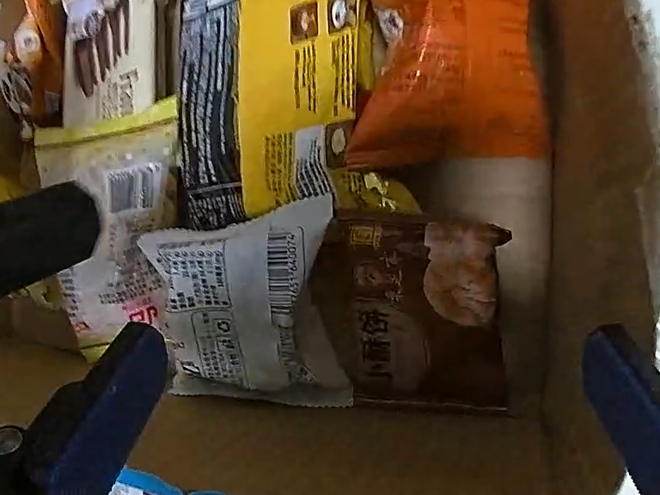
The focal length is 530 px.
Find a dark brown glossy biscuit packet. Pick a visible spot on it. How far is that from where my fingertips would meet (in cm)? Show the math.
Where the fingertips would meet: pixel (376, 324), depth ≈ 12.9 cm
Dark brown glossy biscuit packet: pixel (419, 309), depth ≈ 21.0 cm
Ahead = object depth - fingertip depth = 21.0 - 12.9 = 8.1 cm
Right of the fingertips ≈ 1.8 cm
Down from the fingertips ≈ 1.7 cm
Straight-line distance = √(ahead² + right² + down²) = √(8.1² + 1.8² + 1.7²) = 8.5 cm
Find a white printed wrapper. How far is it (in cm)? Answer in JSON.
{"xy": [238, 309], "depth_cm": 21.1}
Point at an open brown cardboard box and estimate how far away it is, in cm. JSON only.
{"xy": [601, 128], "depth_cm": 15.7}
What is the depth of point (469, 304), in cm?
20.8
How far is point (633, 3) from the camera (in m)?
0.123
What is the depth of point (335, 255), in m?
0.217
